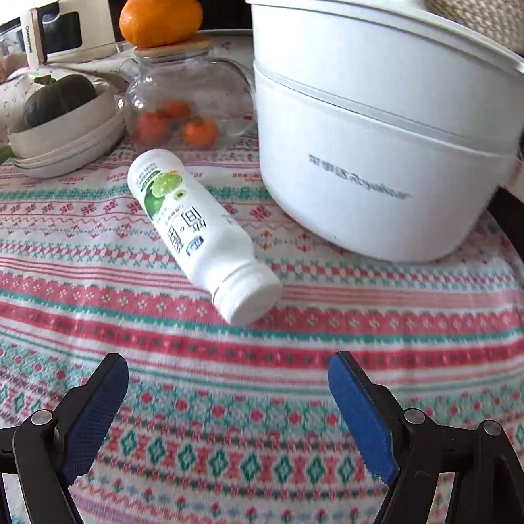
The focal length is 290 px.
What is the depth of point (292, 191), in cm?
20.4
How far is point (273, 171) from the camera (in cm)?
21.0
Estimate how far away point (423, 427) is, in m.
0.061
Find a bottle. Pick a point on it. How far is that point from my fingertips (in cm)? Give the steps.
Where the fingertips would meet: pixel (232, 350), depth: about 12.9 cm
Bottle: pixel (197, 233), depth: about 17.2 cm
Forward = object depth - fingertip depth = 17.2 - 12.9 = 4.3 cm
Right of the fingertips: about -2.1 cm
Down from the fingertips: about -5.9 cm
Total distance = sqrt(forward^2 + right^2 + down^2) = sqrt(4.3^2 + (-2.1)^2 + (-5.9)^2) = 7.6 cm
